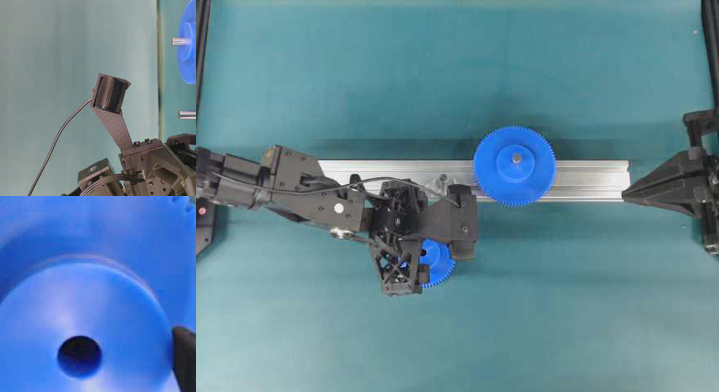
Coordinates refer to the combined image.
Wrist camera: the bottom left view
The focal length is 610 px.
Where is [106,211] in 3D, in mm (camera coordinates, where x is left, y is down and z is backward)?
(-2, -19, -145)

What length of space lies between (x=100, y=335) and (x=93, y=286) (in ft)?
0.039

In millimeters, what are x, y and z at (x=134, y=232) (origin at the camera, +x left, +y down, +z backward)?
(-9, -15, -146)

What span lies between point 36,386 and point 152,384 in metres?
0.028

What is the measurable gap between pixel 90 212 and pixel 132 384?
4.2cm

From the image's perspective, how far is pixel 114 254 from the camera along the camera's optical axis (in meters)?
0.148

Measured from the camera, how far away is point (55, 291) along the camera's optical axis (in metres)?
0.141

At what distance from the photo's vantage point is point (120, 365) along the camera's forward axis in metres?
0.146

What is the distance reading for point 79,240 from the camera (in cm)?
14.6

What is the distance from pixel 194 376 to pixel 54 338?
1.33 inches

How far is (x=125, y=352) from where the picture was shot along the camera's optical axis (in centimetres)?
14.6

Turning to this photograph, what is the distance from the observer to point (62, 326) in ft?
0.469

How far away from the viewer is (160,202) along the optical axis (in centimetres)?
14.5

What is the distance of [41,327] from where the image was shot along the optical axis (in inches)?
5.61
